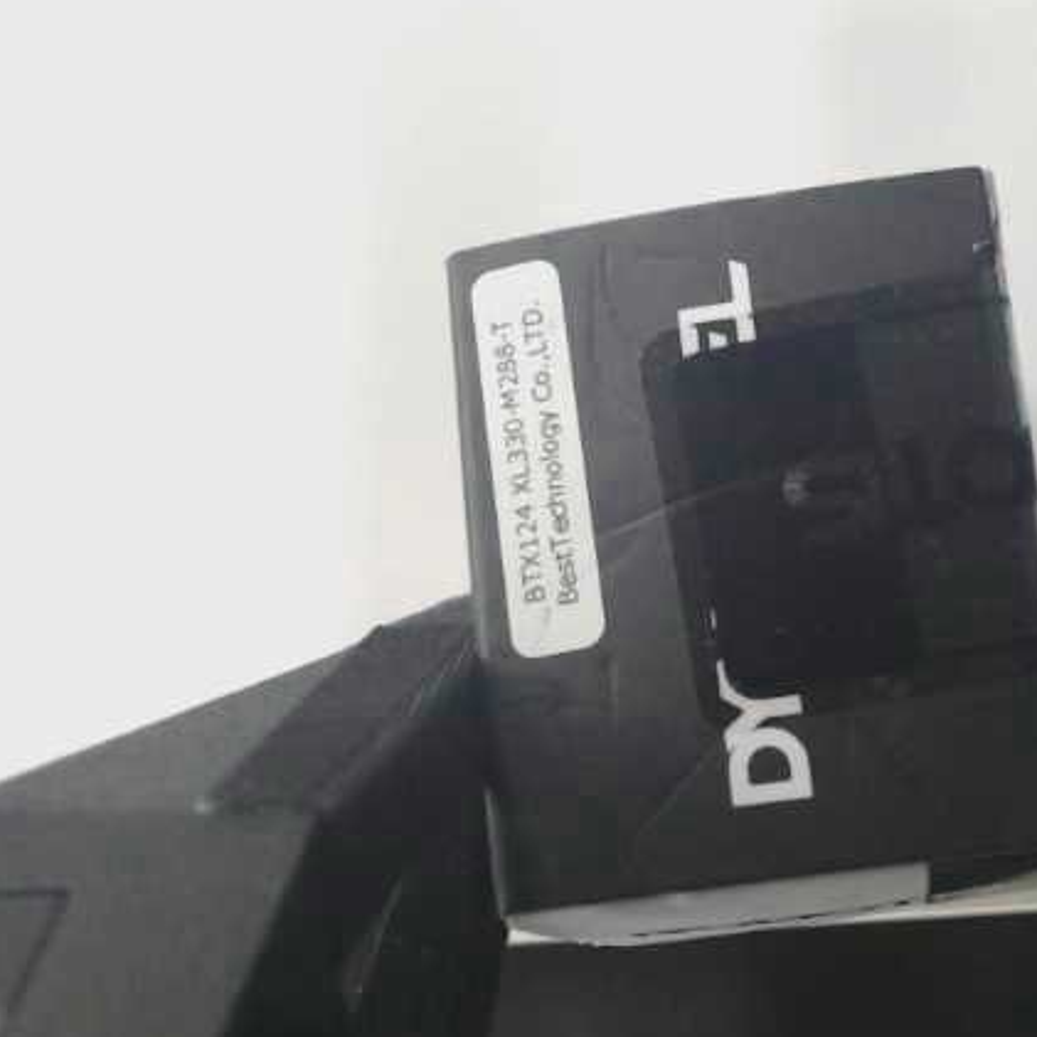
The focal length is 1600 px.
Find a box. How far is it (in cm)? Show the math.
Location: (767, 621)
Edges: (474, 603), (1034, 519)
Size in pixels = √((1034 - 474)² + (603 - 519)²) = 566 px
True size ≈ 4.6 cm
Depth = focal length · true size / size in pixels = 1600 · 4.6 / 566 = 13.0 cm
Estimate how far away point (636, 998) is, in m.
0.28
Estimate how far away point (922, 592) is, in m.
0.12
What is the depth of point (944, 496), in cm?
12.7
